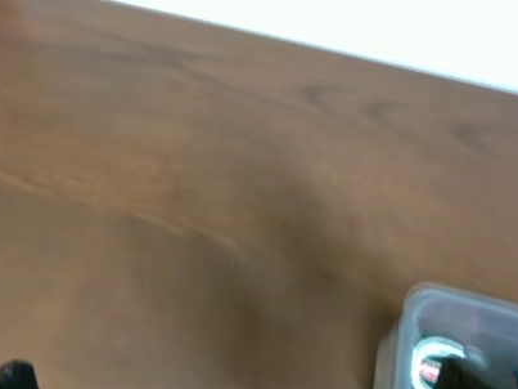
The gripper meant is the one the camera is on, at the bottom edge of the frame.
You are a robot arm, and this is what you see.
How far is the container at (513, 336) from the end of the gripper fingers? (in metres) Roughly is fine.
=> 0.33
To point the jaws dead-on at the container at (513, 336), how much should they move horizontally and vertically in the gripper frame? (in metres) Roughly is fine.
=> 0.23 right / 0.14 down
